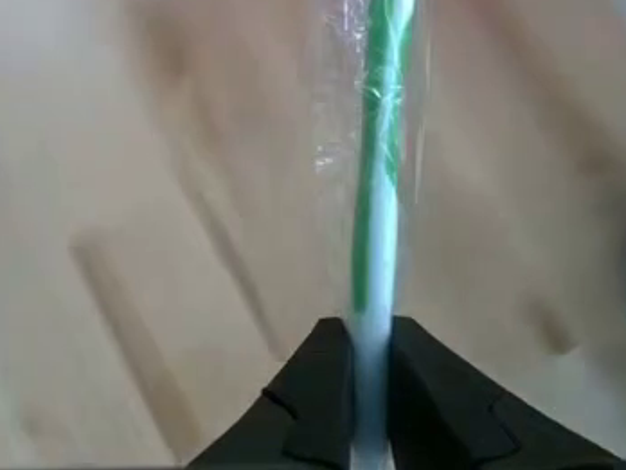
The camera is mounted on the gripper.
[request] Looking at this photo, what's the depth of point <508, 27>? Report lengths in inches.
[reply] Around 8.2 in
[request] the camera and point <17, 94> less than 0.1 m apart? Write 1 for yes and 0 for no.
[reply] 0
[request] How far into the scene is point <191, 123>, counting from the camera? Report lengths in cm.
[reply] Around 20.0 cm
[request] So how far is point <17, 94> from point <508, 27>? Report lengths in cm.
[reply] Around 17.1 cm
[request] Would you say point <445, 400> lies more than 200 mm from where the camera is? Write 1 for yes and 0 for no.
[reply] 0
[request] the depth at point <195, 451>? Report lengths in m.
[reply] Around 0.183 m
